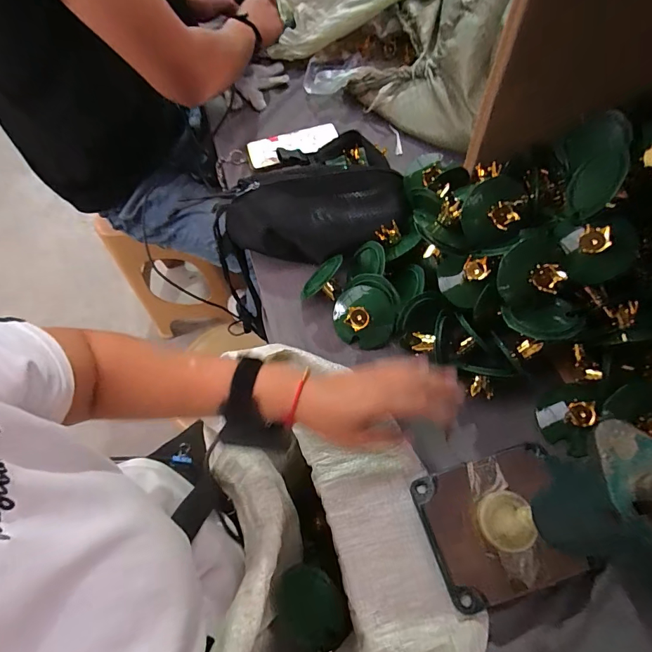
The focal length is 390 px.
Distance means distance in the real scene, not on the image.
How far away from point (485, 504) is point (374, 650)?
16.2 centimetres

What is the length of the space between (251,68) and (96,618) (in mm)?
910

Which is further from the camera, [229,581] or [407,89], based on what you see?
[407,89]

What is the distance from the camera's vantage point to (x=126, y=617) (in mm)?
215

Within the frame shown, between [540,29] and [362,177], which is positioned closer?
[540,29]

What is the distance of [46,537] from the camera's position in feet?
0.649

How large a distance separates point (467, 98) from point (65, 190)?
0.780 meters

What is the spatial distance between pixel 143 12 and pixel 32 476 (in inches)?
22.94

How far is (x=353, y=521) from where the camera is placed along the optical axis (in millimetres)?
404

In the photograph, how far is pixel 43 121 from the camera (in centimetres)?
70.4

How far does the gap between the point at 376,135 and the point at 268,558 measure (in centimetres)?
66.7

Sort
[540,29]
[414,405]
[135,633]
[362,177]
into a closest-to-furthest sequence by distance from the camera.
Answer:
[135,633]
[414,405]
[540,29]
[362,177]

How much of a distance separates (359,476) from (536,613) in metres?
0.192

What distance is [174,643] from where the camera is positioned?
0.228 meters

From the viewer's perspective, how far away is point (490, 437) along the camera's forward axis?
0.435m

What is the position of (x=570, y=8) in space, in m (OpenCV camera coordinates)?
(0.234, -0.304, 0.378)

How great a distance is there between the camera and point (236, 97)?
781mm

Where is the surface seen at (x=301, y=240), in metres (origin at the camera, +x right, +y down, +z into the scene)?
(-0.034, -0.119, 0.549)

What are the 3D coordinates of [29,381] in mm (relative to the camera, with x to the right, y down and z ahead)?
(-177, 33, 235)

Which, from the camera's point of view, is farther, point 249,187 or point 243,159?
point 243,159

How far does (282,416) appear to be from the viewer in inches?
13.95

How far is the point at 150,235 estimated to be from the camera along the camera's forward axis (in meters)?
0.847

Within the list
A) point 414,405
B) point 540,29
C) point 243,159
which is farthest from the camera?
point 243,159
